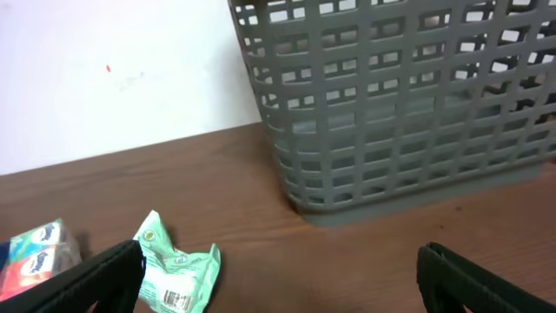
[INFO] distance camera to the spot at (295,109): 23.6 cm
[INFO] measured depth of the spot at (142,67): 55.8 cm
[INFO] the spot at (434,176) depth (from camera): 31.4 cm
